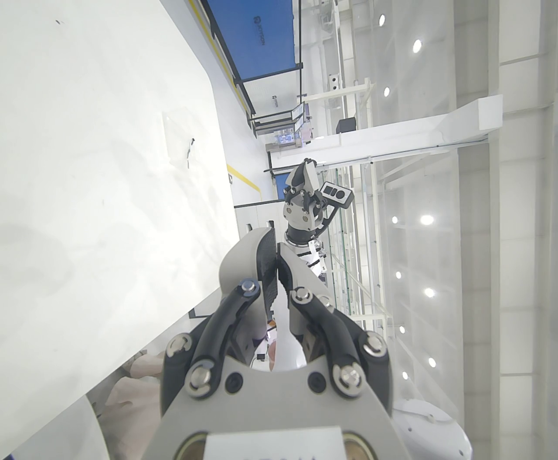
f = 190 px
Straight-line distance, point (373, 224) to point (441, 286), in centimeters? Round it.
approx. 160 centimeters
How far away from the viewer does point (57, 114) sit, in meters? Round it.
approx. 0.19 meters
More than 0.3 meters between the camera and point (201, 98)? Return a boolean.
true
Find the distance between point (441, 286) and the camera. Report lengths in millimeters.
approx. 2744 millimeters
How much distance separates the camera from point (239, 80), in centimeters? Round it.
approx. 238 centimeters
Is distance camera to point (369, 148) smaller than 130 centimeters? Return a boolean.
false
